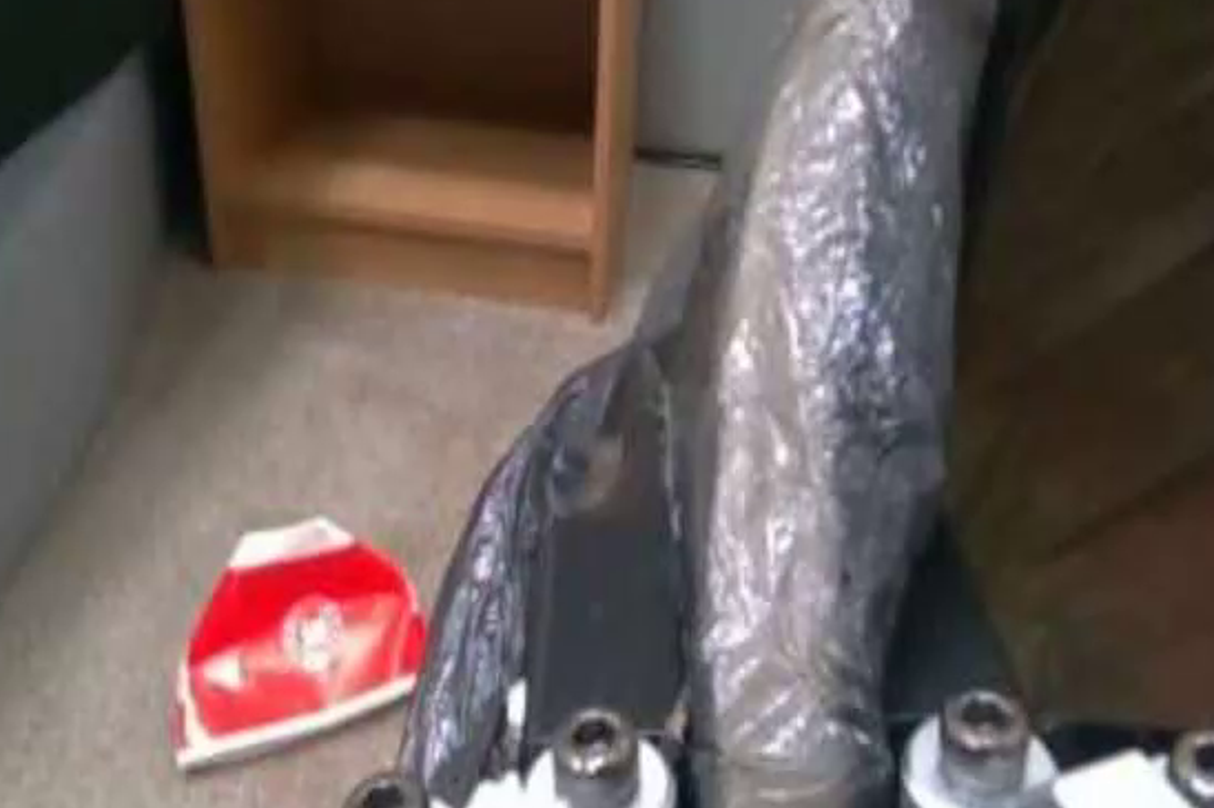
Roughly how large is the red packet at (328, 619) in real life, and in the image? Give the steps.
True size ~ 14.6 cm
Endpoints: (180, 666), (412, 594)
Apparent size = sqrt((412 - 180)**2 + (666 - 594)**2) = 243 px
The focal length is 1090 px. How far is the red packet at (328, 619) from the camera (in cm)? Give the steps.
Depth = focal length * true size / apparent size = 1090 * 14.6 / 243 = 65.5 cm
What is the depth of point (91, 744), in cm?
65.4
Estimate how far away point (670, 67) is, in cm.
128.3
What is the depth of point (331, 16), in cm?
125.7
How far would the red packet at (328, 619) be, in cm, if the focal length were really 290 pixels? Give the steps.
Depth = focal length * true size / apparent size = 290 * 14.6 / 243 = 17.4 cm
